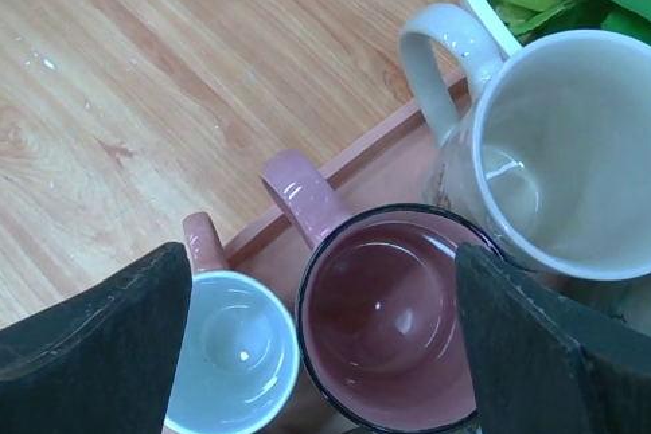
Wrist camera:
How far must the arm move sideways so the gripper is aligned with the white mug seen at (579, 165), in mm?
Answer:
To line the gripper up with the white mug seen at (579, 165), it needs to move 134 mm right.
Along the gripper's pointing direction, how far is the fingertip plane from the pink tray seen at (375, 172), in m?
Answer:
The approach-axis offset between the TCP and the pink tray seen at (375, 172) is 0.147 m.
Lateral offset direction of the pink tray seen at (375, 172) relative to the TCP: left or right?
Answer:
The pink tray seen at (375, 172) lies to the gripper's right.
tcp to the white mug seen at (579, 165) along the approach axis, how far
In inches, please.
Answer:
The along-axis distance from the fingertips to the white mug seen at (579, 165) works out to 4.5 in.
